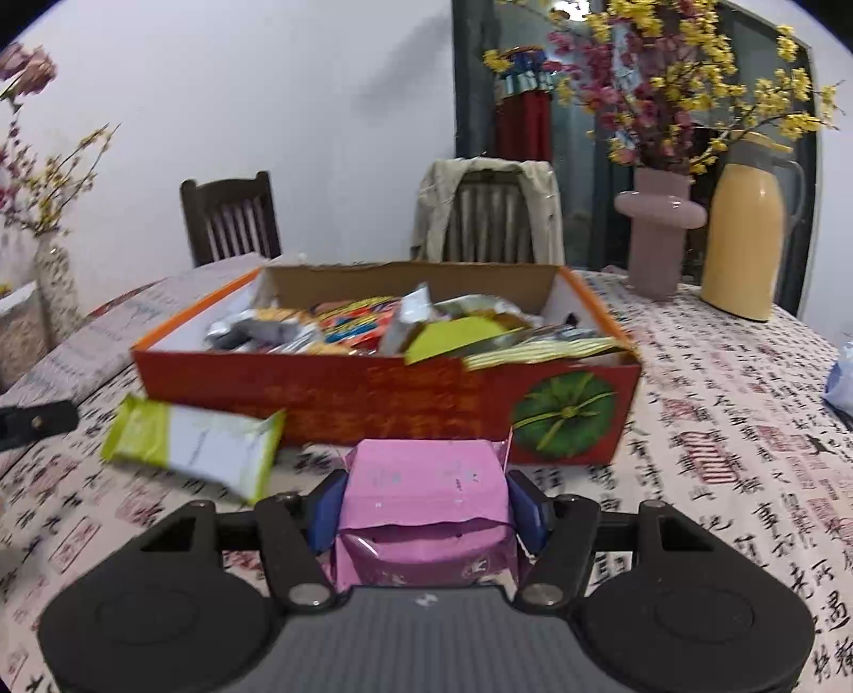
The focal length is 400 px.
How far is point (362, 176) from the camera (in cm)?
171.9
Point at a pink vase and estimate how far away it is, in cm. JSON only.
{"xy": [661, 210], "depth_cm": 46.5}
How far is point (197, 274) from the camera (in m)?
0.64
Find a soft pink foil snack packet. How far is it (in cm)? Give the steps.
Pixel: (425, 511)
Edge pixels: (340, 515), (509, 508)
Apparent size = √((509 − 340)² + (515 − 508)²) = 169 px
Actual size ≈ 4.8 cm
Distance = focal length × actual size / apparent size = 400 × 4.8 / 169 = 11.4 cm
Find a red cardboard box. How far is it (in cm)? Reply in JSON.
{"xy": [341, 400], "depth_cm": 21.7}
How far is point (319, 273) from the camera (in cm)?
41.5
